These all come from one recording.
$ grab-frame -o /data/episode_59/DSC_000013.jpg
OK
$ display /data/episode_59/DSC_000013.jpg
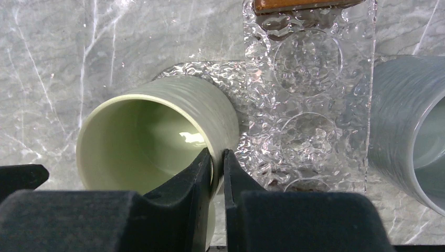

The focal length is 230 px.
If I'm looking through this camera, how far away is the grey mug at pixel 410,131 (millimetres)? Maybe 120 millimeters.
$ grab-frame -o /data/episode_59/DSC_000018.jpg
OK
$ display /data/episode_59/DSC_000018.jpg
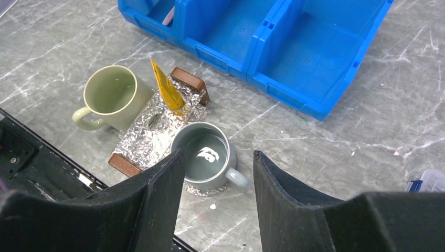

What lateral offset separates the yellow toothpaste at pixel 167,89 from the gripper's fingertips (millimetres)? Probably 78 millimeters to the left.
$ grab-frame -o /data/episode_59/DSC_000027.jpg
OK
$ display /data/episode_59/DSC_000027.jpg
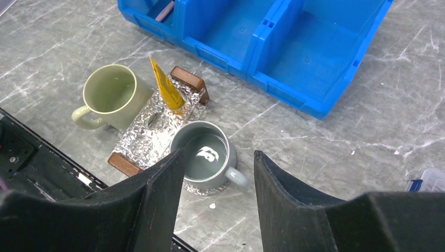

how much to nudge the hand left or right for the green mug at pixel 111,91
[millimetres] Something like 213 millimeters to the left.
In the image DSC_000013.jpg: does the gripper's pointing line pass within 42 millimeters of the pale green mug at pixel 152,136 no
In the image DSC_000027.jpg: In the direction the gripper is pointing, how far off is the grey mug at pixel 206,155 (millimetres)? About 144 millimeters along the axis.
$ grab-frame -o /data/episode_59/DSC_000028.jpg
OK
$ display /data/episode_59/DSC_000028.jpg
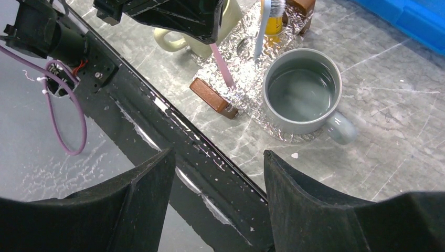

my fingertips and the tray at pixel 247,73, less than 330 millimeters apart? yes
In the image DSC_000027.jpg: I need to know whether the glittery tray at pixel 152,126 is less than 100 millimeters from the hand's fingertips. no
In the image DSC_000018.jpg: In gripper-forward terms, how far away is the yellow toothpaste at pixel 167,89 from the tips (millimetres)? Something like 164 millimeters.
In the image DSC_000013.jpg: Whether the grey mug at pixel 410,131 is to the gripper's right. yes
